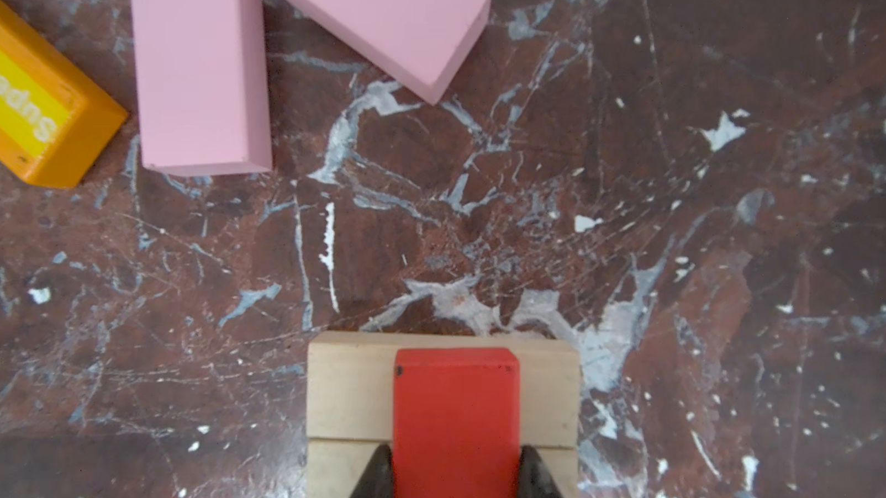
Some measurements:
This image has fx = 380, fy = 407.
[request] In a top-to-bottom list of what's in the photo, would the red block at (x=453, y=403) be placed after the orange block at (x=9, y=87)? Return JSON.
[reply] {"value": "yes"}
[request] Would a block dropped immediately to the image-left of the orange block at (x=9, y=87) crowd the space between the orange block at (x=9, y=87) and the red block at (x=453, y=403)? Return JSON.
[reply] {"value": "no"}
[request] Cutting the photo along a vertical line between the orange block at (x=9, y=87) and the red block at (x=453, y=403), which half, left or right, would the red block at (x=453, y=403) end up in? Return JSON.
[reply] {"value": "right"}
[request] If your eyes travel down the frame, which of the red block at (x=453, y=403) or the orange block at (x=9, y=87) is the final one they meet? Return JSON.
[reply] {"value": "the red block"}
